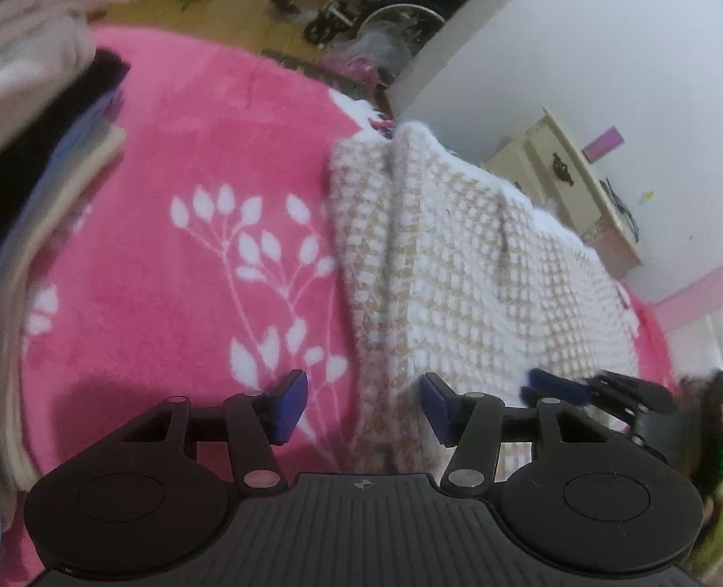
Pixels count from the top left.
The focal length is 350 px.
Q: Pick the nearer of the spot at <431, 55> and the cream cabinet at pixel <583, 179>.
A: cream cabinet at pixel <583, 179>
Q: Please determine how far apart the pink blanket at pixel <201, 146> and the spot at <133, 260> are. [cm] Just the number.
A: 7.8
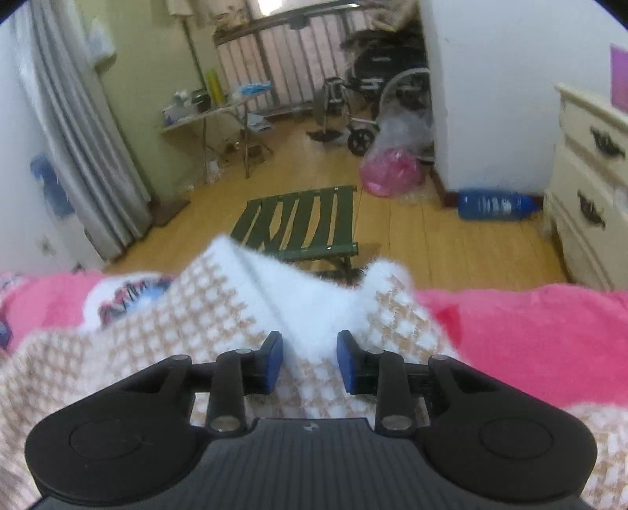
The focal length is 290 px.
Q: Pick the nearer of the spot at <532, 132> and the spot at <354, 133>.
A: spot at <532, 132>
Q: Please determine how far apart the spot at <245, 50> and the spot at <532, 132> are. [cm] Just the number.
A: 245.2
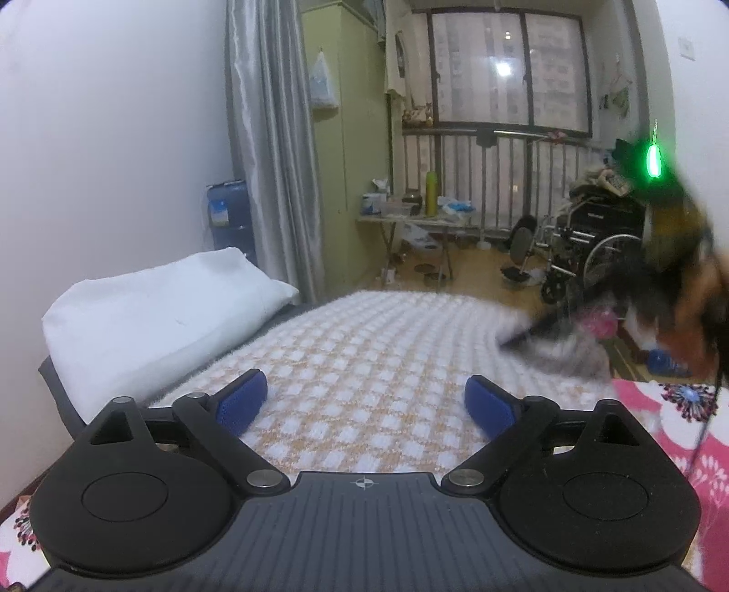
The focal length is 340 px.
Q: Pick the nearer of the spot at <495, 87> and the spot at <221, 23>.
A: spot at <221, 23>
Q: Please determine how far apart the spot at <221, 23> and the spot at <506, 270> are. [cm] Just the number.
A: 191.7
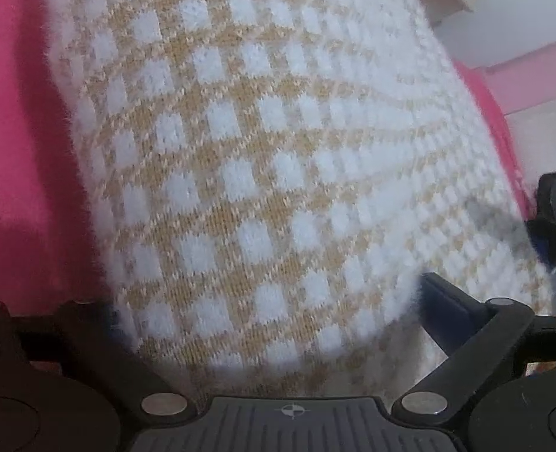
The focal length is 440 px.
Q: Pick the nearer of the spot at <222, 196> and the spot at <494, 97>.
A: spot at <222, 196>
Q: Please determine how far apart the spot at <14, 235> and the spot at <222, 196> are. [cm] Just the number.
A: 8.3
